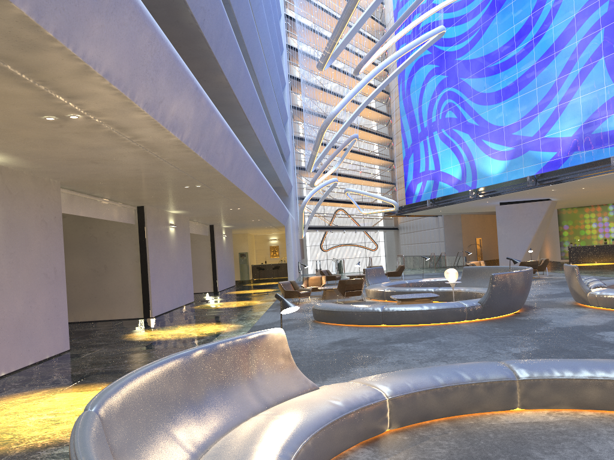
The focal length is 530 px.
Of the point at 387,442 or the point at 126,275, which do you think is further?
the point at 126,275

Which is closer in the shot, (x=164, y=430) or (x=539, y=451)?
(x=164, y=430)

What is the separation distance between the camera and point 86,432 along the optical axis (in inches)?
84.6

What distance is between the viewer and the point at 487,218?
4984 centimetres

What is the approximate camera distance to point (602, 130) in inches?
921

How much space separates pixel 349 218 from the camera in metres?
51.9

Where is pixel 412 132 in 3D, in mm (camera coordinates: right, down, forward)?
(7979, -8760, 40066)

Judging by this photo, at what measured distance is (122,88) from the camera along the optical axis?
5516 millimetres

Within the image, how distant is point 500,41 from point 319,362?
2748cm

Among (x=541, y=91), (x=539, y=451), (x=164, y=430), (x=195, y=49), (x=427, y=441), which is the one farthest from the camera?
(x=541, y=91)

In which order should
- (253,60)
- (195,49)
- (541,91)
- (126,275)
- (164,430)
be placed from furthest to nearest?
(541,91) → (253,60) → (126,275) → (195,49) → (164,430)

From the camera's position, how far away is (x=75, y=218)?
1629 centimetres

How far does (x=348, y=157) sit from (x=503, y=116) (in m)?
26.9

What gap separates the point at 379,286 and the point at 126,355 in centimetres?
953

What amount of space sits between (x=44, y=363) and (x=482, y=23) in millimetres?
30433

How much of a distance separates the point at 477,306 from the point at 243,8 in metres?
10.9

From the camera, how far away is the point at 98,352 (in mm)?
10338

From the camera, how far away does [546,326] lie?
997 centimetres

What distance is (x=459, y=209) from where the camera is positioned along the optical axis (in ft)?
126

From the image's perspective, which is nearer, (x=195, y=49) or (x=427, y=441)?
(x=427, y=441)

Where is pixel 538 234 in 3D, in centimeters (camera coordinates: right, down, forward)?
(1416, -83, 3247)

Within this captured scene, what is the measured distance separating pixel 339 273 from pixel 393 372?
115 feet

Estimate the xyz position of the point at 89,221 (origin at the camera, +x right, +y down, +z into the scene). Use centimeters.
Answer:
(-667, -80, 1627)
